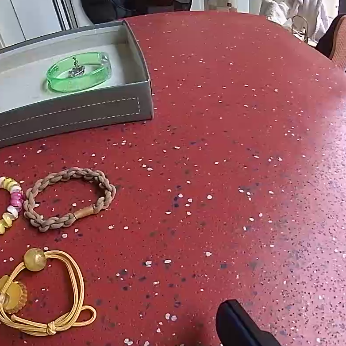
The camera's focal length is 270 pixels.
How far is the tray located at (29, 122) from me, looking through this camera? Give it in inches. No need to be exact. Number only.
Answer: 8
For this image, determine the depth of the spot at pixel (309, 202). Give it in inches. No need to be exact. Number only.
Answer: 7
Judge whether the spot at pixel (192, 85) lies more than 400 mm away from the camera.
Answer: No.
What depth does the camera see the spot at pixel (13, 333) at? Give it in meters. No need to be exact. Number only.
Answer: 0.11
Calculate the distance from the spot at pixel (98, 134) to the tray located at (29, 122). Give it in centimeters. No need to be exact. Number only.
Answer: 6
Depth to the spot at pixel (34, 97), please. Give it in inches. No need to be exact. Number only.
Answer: 10
